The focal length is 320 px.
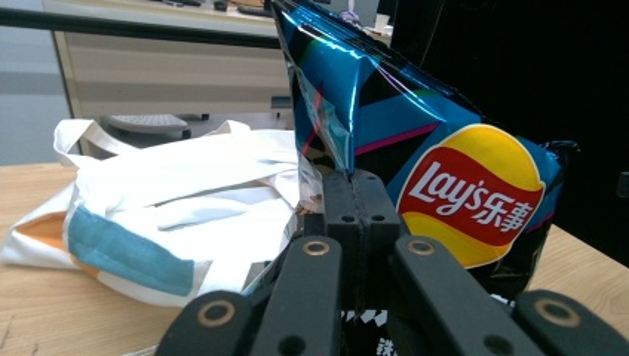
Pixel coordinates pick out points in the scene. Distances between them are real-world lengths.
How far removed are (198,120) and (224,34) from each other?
1.131 m

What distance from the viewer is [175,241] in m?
0.330

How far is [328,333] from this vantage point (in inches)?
1.94

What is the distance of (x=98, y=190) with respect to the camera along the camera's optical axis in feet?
0.954

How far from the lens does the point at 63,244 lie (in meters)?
0.291

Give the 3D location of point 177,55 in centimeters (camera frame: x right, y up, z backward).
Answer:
(-54.4, 48.5, -126.6)

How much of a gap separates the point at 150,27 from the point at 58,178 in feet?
2.217

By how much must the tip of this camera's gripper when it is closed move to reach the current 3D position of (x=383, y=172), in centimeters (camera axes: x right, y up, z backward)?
(1.6, 1.0, -0.8)

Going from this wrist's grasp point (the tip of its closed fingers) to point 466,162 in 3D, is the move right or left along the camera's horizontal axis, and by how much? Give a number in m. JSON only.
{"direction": "right", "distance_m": 0.046}

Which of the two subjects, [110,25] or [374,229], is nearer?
[374,229]

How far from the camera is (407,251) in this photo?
72 millimetres

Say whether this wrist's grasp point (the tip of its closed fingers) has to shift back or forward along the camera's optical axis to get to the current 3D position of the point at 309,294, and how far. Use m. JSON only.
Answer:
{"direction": "back", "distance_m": 0.056}

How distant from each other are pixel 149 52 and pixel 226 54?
29.3 centimetres

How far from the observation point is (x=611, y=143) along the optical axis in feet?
3.460

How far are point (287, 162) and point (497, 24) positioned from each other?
51.98 inches

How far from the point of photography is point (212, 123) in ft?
6.726

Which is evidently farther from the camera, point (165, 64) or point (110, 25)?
point (165, 64)

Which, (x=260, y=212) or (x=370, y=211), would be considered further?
(x=260, y=212)

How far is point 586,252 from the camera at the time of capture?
0.448 meters

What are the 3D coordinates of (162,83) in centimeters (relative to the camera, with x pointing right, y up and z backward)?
(-61.6, 38.2, -129.4)

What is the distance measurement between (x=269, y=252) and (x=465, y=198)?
0.645 feet

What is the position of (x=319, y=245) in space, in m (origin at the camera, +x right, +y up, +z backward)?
(0.001, -0.015, -0.073)

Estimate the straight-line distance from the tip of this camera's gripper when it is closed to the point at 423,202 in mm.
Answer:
36

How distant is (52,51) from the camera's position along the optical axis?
1.062 meters

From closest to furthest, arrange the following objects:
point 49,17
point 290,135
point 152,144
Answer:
1. point 290,135
2. point 49,17
3. point 152,144

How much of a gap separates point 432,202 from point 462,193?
12mm

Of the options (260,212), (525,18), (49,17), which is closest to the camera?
(260,212)
